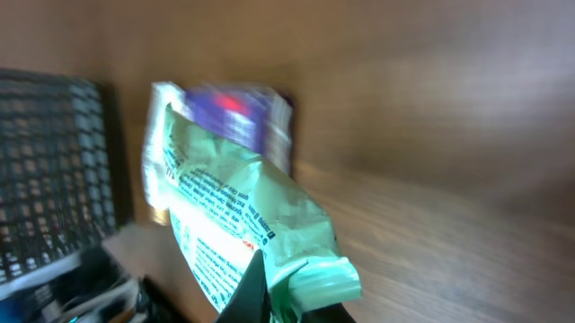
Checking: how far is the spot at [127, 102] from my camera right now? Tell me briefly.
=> Roughly 0.588 metres from the viewpoint.
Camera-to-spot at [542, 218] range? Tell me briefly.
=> It's 0.177 metres away.
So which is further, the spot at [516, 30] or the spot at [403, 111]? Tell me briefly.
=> It's the spot at [403, 111].
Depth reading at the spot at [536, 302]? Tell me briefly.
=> 0.186 metres or so.
